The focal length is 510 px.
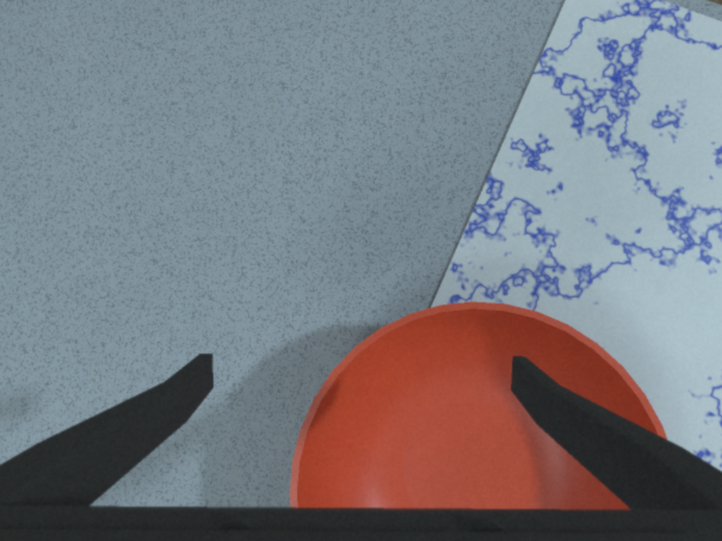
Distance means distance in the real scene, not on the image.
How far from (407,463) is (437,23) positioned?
0.232 meters

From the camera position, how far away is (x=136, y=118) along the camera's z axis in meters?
0.287

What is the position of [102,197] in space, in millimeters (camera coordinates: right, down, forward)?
(-142, -40, 283)

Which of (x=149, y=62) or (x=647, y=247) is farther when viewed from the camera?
(x=149, y=62)

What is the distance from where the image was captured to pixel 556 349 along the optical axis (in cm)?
22.5

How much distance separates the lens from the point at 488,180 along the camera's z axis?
10.47 inches

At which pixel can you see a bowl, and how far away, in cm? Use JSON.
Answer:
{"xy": [456, 416], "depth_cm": 24.9}

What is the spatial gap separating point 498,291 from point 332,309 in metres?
0.085

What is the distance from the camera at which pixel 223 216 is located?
0.276 m

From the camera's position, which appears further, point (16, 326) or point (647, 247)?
point (16, 326)

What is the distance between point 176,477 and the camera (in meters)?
0.262

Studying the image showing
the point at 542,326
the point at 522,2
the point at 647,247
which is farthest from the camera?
the point at 522,2

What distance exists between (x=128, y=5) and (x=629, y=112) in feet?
0.931

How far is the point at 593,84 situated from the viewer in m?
0.268

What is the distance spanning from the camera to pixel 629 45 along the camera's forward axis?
0.881 ft

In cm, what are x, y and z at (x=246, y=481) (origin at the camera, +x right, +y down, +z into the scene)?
(-5.7, 10.6, 25.9)

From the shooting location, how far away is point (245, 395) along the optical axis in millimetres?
264

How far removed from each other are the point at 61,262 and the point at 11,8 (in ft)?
0.509
